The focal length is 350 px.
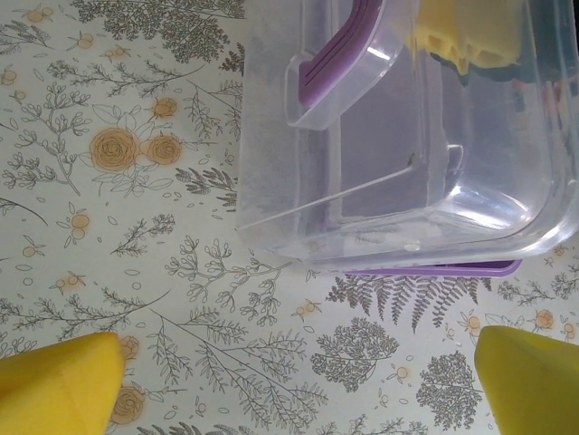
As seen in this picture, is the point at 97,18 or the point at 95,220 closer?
the point at 95,220

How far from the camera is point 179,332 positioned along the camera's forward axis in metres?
0.28

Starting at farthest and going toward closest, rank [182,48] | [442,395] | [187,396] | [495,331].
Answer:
[182,48]
[442,395]
[187,396]
[495,331]

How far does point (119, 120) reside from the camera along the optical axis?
0.992ft

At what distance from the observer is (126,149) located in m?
0.30

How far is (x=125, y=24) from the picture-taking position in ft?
1.05

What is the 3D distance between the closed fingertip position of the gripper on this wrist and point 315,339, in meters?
0.21

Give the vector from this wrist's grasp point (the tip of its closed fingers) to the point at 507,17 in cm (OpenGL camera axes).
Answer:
(8.7, 11.7, -5.1)

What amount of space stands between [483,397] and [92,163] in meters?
0.39

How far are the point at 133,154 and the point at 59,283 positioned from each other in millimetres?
117

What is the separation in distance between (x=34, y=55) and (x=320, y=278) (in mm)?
313

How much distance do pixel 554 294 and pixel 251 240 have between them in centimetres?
29.2

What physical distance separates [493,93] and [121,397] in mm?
306

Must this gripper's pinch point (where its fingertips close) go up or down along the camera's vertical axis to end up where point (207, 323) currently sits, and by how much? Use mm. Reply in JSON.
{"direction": "down", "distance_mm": 49}

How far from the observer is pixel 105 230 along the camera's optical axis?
0.927 ft

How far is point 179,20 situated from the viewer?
330mm

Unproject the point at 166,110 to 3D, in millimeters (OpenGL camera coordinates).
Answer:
(-112, 95, -310)

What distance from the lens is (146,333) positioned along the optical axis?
272 mm

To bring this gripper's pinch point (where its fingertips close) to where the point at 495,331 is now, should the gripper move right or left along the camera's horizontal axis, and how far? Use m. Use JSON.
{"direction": "right", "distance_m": 0.048}

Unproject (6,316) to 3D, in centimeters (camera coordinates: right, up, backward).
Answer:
(-21.3, -7.3, -26.0)

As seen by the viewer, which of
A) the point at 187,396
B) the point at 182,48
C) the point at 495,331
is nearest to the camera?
the point at 495,331

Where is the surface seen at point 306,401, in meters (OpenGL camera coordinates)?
(0.011, -0.146, -0.280)

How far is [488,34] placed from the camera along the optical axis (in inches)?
5.71

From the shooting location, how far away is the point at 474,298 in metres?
0.32

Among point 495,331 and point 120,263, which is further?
point 120,263

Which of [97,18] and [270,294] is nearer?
[270,294]

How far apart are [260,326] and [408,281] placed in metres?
0.14
